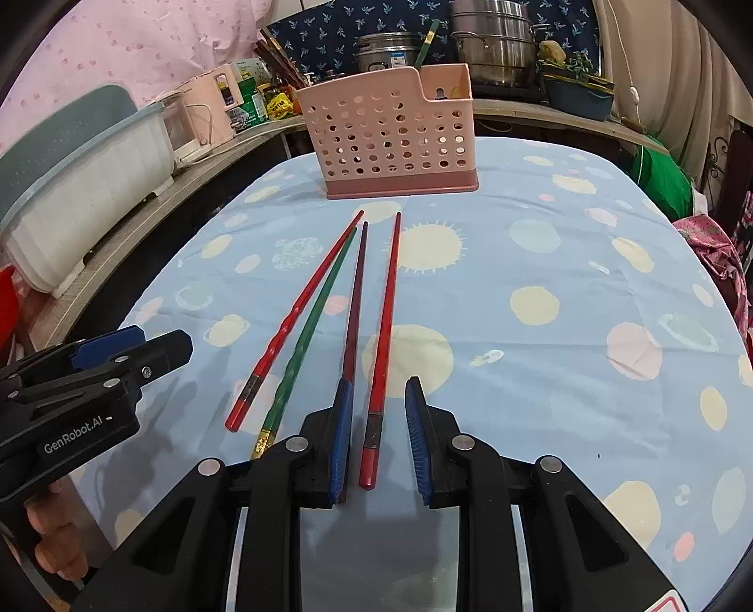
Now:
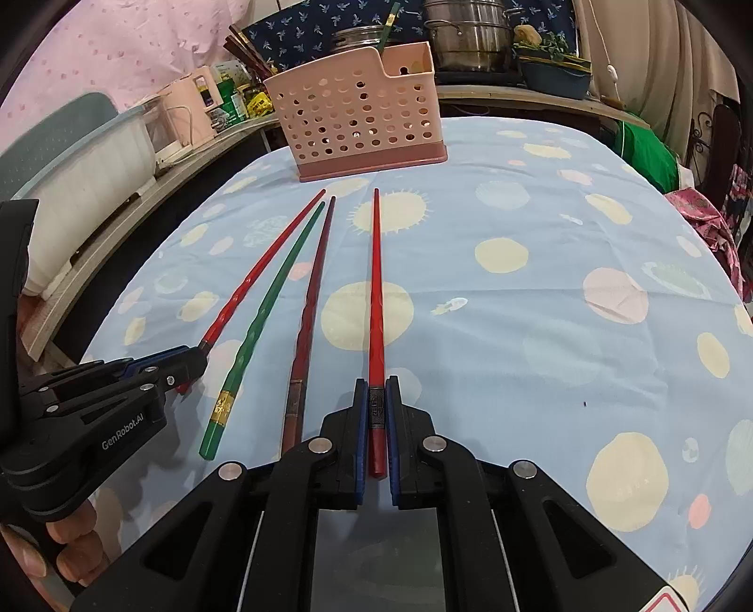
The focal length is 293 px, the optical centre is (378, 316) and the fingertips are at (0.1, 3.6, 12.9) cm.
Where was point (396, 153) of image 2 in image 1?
[428, 178]
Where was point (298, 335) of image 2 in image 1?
[340, 380]
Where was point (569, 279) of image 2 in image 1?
[594, 335]
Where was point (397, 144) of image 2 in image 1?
[430, 169]
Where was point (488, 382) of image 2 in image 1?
[518, 433]
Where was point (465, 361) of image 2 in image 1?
[499, 413]
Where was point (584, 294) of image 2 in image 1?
[607, 350]
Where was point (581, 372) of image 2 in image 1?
[597, 426]
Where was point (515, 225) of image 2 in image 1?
[546, 272]
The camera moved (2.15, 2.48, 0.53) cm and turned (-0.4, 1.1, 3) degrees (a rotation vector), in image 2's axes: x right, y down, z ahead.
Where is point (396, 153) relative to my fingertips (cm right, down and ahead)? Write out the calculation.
Match in image 1: (428, 178)
Lens distortion: too large to triangulate
Estimated depth ≈ 28.7 cm
Right of the camera ≈ 2.0 cm
Down from the camera ≈ -18.0 cm
From the fingertips = (right, down, depth) - fingertips = (2.0, -18.0, 28.7) - (0.1, 3.6, 12.9) = (1.9, -21.6, 15.8) cm
Would the fingertips close on that exact spot? no
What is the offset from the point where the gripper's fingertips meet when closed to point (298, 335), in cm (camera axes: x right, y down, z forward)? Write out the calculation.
Match in image 1: (340, 380)
Lens distortion: small
Without the rotation = (340, 380) rotated by (0.4, -1.1, -3) degrees = (338, 380)
Parallax in y = 380 - 335 = 45 px
Pixels from centre = 380 - 316 = 64 px
Depth = (focal length × move down - pixels from centre × move ahead) / parallax = (293 × 2.48 - 64 × 0.53) / 45 = (726.64 - 33.92) / 45 = 692.72 / 45 = 15.4 cm
Right of the camera ≈ -4.4 cm
Down from the camera ≈ 1.1 cm
From the fingertips = (right, down, depth) - fingertips = (-4.4, 1.1, 15.4) - (0.1, 3.6, 12.9) = (-4.5, -2.5, 2.5) cm
Would the fingertips close on that exact spot? no
